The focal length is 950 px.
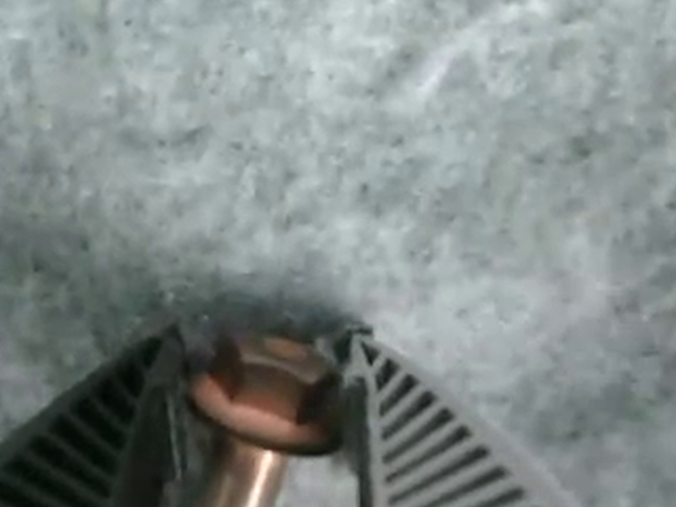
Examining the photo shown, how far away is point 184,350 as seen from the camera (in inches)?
4.72

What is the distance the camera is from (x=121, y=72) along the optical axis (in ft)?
0.380

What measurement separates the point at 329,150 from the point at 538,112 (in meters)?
0.027

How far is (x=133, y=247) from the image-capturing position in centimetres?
11.9

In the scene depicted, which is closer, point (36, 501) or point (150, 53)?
point (36, 501)

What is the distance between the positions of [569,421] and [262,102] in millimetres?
58

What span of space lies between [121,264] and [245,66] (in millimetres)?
30

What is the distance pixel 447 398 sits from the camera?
0.108m

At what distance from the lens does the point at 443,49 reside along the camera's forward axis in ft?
0.394

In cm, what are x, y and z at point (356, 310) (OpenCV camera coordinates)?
(0.2, 0.7, 12.4)

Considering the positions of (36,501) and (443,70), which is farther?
(443,70)

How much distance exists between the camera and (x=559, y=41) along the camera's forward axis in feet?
0.399

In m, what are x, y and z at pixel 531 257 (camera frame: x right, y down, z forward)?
(0.025, 0.000, 0.125)

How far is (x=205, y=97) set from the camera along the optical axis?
0.118 meters

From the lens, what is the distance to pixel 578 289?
127mm

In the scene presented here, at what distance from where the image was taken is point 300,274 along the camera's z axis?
122 mm

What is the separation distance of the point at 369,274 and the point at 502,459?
3.2 cm

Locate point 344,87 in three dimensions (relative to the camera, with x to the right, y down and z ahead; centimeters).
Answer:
(0.1, -2.1, 11.9)
